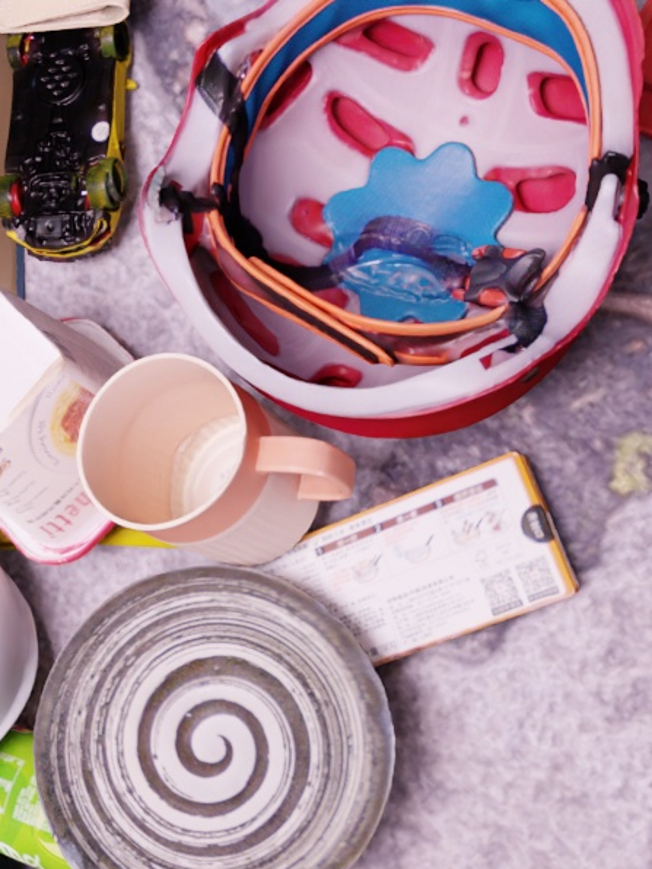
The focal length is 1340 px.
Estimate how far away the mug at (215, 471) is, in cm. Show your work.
Opposite edges: (93, 398), (303, 536)
Real size: about 11.9 cm
Apparent size = sqrt((303 - 93)^2 + (536 - 398)^2) = 251 px
Distance = focal length * real size / apparent size = 1340 * 11.9 / 251 = 63.5 cm
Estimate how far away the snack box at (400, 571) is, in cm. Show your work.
Opposite edges: (260, 569), (530, 463)
Real size: about 14.6 cm
Apparent size = sqrt((530 - 260)^2 + (569 - 463)^2) = 290 px
Distance = focal length * real size / apparent size = 1340 * 14.6 / 290 = 67.5 cm
